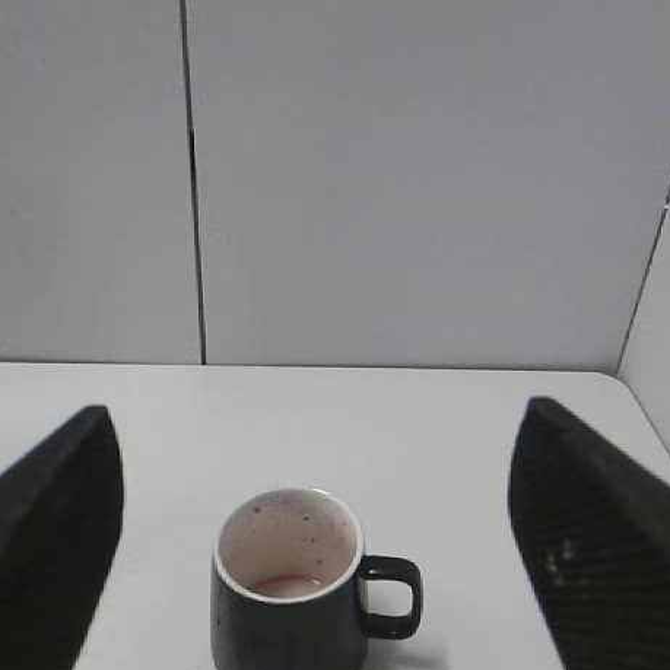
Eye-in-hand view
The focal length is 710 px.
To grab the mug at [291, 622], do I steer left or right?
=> Left
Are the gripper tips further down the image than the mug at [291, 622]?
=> No
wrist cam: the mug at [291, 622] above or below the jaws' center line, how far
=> Down 21cm
